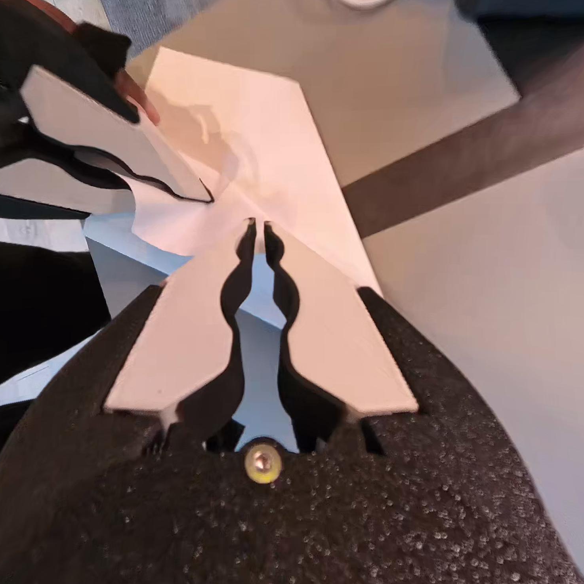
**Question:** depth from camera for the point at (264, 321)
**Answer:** 19.3 cm.

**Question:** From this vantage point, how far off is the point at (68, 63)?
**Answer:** 10.2 cm.

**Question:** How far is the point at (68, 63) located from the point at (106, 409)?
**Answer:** 12.3 cm.

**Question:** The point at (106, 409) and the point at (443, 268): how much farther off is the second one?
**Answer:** 11.0 cm.

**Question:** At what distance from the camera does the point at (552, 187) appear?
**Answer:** 16.2 cm.

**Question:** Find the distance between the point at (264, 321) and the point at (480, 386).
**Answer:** 11.5 cm.

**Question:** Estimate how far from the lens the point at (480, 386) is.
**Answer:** 17.5 cm.

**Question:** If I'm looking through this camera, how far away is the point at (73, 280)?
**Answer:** 44.6 cm.

